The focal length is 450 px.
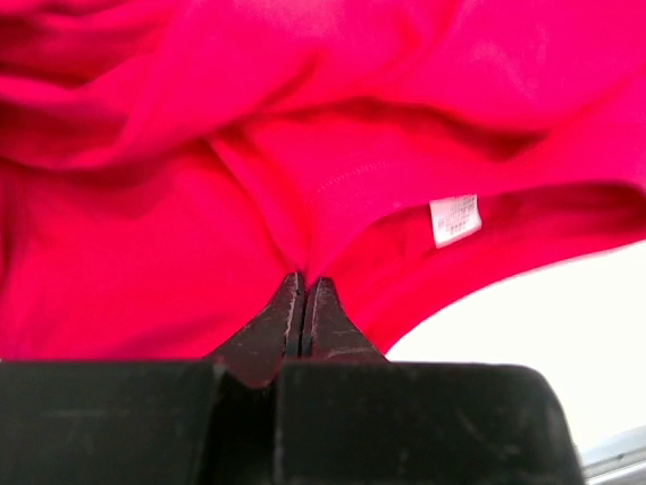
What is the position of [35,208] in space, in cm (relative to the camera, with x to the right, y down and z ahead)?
(-11.8, -1.4, 18.2)

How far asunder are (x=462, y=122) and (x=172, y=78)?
0.359 feet

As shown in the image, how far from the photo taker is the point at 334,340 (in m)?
0.09

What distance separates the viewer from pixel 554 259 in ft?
0.68

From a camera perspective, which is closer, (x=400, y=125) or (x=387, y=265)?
(x=400, y=125)

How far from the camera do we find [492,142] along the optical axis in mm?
184

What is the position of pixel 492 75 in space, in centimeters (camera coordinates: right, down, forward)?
(6.3, -6.2, 16.3)

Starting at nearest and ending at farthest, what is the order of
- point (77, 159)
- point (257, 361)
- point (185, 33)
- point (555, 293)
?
point (257, 361) < point (185, 33) < point (77, 159) < point (555, 293)

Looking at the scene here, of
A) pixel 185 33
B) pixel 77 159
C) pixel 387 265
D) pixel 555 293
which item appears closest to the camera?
pixel 185 33

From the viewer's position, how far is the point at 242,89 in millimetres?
151

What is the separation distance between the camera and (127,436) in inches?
1.25

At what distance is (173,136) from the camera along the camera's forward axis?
0.16 metres

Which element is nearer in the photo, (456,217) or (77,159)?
(77,159)

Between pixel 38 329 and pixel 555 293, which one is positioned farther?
pixel 555 293

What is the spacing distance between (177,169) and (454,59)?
0.12 metres

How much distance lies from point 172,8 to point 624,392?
0.28 metres

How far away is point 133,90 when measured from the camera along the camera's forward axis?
0.500 feet

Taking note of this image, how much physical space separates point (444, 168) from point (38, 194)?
16.7 cm

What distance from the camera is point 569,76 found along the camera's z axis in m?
0.17

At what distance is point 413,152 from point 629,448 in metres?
0.21

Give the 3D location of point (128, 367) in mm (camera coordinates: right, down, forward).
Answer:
(-15, 10, 35)

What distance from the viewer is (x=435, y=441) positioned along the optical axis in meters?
0.03

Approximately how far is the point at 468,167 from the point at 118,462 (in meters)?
0.17
